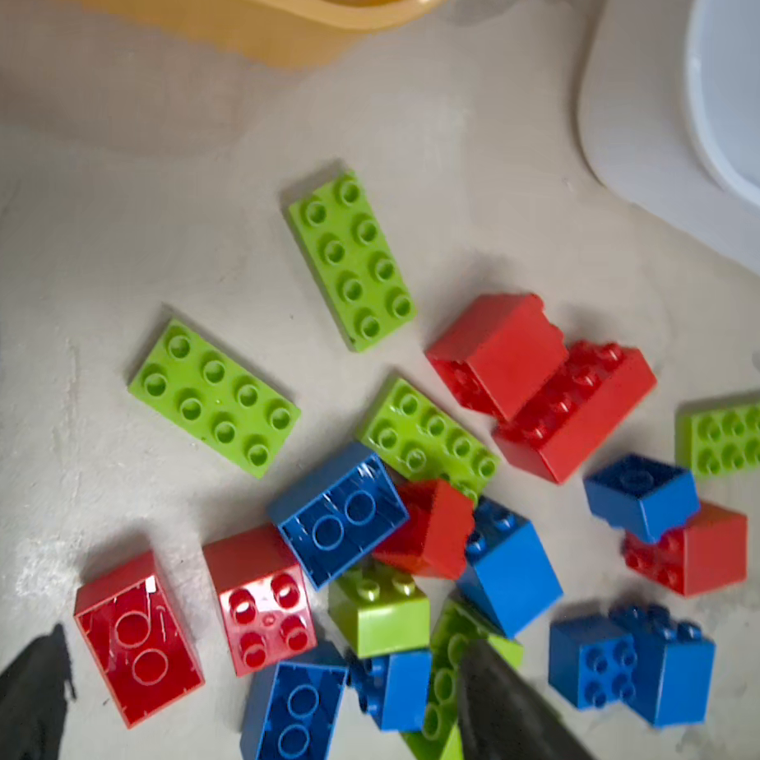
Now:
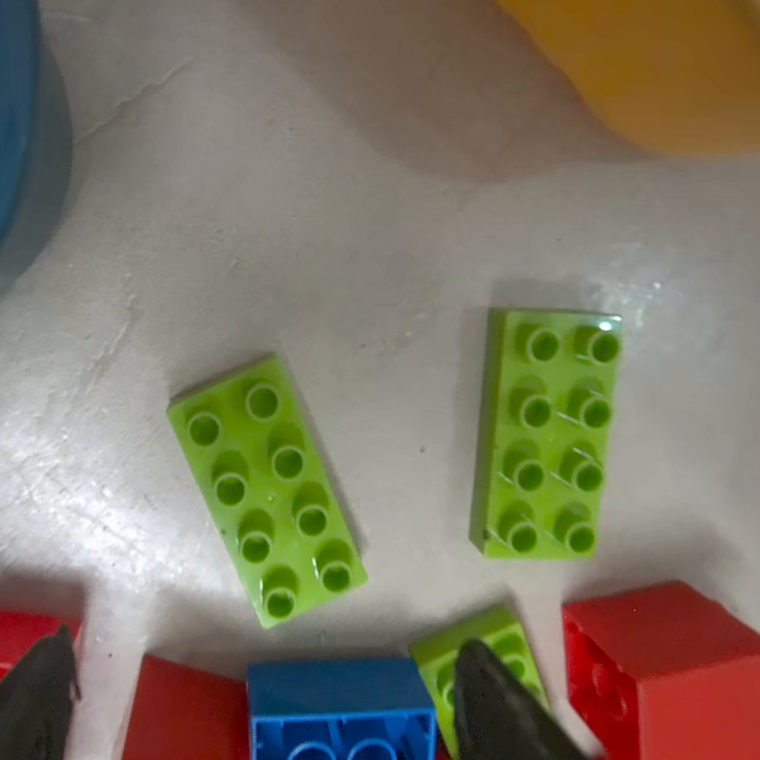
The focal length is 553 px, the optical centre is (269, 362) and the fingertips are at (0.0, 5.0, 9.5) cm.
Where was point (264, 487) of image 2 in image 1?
[210, 395]
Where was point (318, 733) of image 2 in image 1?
[320, 509]
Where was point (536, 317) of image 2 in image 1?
[306, 199]
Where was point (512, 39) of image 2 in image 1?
[200, 48]
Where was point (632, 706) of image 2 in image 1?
[475, 378]
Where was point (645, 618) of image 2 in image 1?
[466, 328]
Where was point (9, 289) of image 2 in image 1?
out of view
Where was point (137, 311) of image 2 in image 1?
[75, 345]
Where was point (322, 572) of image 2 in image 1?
[272, 421]
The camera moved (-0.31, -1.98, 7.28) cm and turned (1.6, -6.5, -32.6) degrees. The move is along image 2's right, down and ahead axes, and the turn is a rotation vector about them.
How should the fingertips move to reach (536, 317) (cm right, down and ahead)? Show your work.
In image 1: (306, 199)
Lens distortion: small, but non-square pixels can throw off triangulation
Estimated depth ≈ 14.5 cm
Right of the camera = (x − centre x) × depth / focal length = (536 − 269) × 14.5 / 553 = 7.0 cm
Down from the camera = (y − centre y) × depth / focal length = (317 − 362) × 14.5 / 553 = -1.2 cm
Offset = (right, down, depth) − fingertips = (7.0, -1.2, 14.5) − (0.0, 5.0, 9.5) = (7.0, -6.2, 5.0) cm
Is that point where the fingertips would close? no
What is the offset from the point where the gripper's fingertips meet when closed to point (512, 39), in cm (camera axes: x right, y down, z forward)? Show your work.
In image 1: (200, 48)
Lens distortion: small, but non-square pixels can throw off triangulation
Estimated depth ≈ 14.5 cm
Right of the camera ≈ 6.4 cm
Down from the camera ≈ -8.0 cm
Offset = (right, down, depth) − fingertips = (6.4, -8.0, 14.5) − (0.0, 5.0, 9.5) = (6.4, -13.0, 5.0) cm
Is that point where the fingertips would close? no
